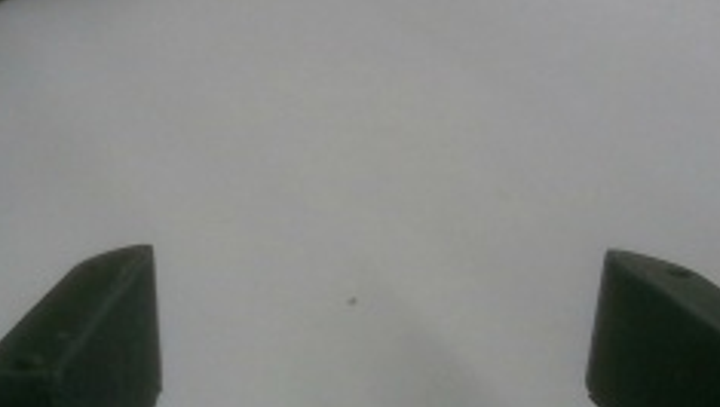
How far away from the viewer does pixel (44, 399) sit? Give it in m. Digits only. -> 0.063
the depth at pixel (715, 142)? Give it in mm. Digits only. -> 241
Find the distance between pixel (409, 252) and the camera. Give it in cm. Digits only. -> 22.3
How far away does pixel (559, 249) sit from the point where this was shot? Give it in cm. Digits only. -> 21.9
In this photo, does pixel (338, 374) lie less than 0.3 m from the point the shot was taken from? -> Yes
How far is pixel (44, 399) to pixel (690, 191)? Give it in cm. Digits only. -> 21.8
